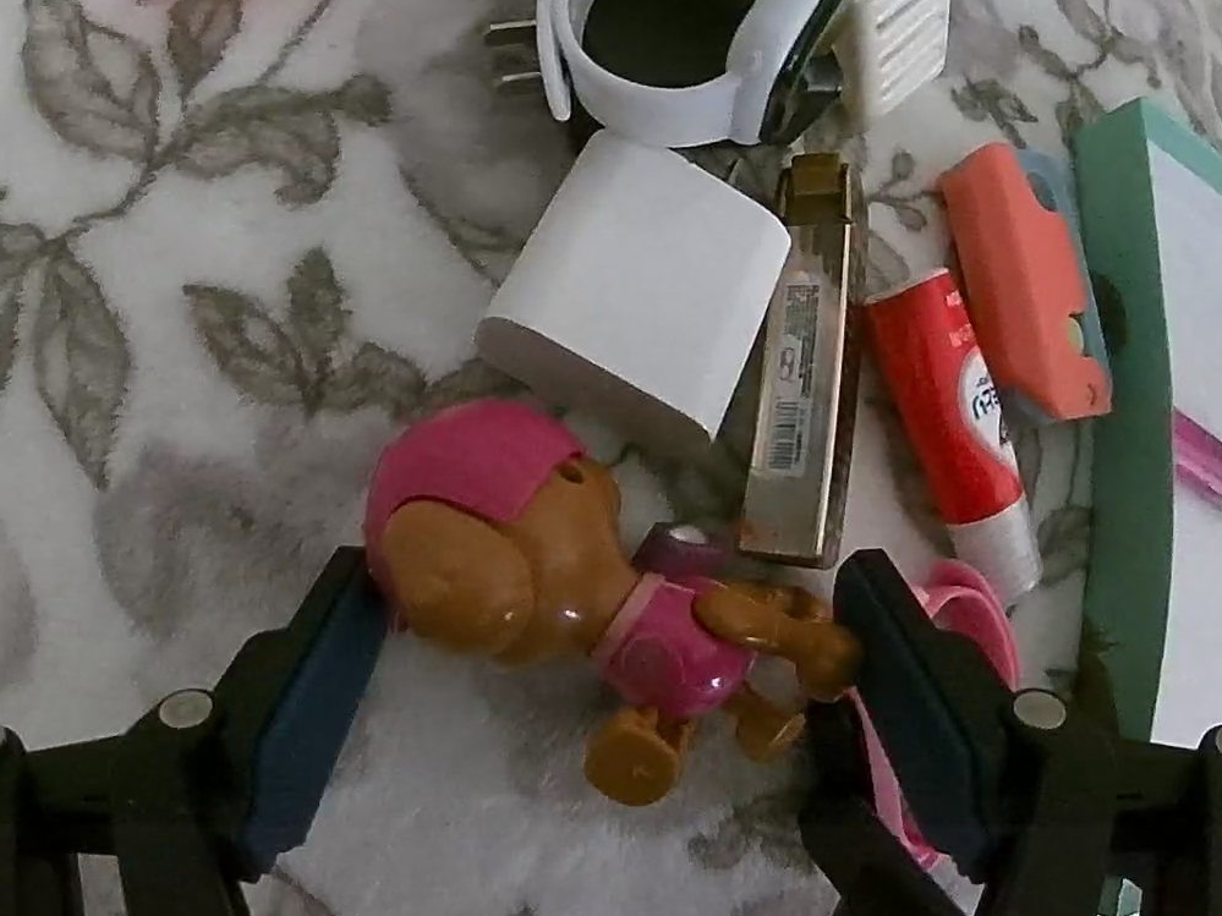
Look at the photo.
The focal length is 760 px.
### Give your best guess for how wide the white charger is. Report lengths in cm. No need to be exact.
4

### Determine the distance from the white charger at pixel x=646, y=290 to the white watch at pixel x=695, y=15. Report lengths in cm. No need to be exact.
6

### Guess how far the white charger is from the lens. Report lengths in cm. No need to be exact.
12

